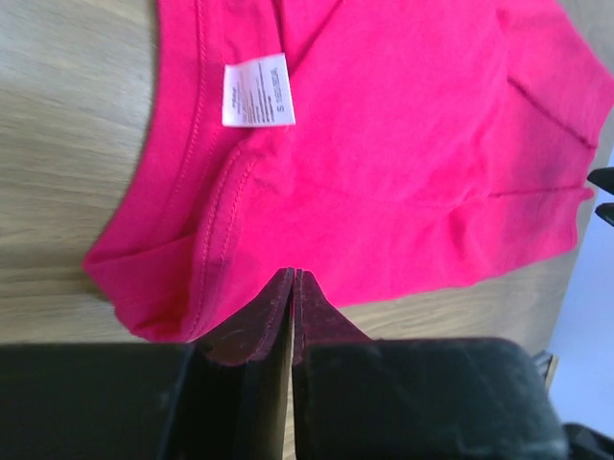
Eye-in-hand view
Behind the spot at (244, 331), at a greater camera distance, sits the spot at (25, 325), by 0.051 meters.
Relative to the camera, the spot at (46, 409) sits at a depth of 0.031 meters.
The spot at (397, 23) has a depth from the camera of 0.210 meters.
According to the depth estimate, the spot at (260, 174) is 0.164 meters from the camera.
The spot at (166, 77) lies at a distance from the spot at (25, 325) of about 0.107 meters.
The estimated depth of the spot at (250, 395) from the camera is 0.049 meters.
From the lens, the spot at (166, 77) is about 0.146 meters away.
